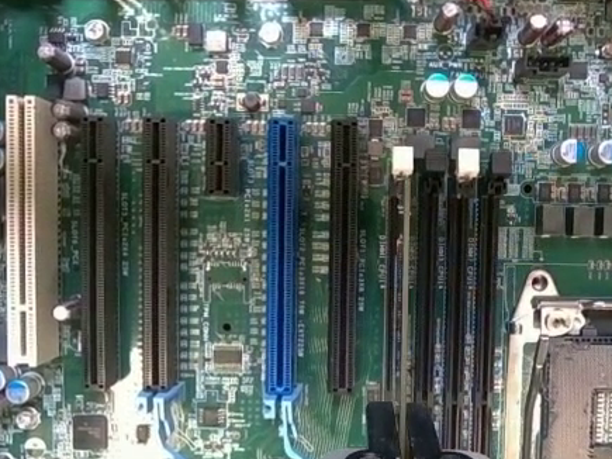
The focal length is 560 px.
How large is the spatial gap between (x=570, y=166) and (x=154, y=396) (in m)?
0.159

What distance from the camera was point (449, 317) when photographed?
0.184m

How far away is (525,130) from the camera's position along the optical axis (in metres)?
0.185

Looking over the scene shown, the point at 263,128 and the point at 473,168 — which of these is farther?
the point at 263,128

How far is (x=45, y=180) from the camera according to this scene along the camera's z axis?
7.38 inches

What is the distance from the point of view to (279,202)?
0.597 ft

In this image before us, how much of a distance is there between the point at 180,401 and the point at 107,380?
0.082 ft

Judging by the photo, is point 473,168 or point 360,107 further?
point 360,107

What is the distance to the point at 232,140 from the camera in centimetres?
18.6

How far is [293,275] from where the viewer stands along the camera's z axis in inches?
7.29

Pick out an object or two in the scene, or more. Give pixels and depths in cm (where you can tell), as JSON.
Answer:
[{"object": "CPU socket", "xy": [611, 400], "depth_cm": 18.1}, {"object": "white latch", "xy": [401, 161], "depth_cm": 16.9}, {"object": "ram", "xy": [405, 328]}]

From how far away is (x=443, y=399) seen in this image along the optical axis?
185mm

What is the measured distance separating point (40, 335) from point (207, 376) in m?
0.055

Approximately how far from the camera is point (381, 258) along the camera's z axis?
18.8cm

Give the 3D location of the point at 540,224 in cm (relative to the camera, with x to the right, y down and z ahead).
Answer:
(7.9, -0.2, 18.1)

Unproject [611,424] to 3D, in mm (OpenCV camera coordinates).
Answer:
(106, 68, 181)

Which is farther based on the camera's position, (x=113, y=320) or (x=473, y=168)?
(x=113, y=320)

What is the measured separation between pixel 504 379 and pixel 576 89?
103 millimetres
